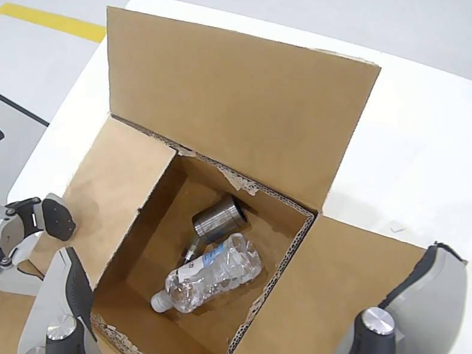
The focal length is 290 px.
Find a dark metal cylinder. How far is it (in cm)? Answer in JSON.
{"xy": [222, 219], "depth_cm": 42.9}
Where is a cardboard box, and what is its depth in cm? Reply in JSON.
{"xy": [213, 113], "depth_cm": 29.3}
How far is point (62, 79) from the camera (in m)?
1.612
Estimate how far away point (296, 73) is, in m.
0.226
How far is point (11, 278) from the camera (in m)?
0.272
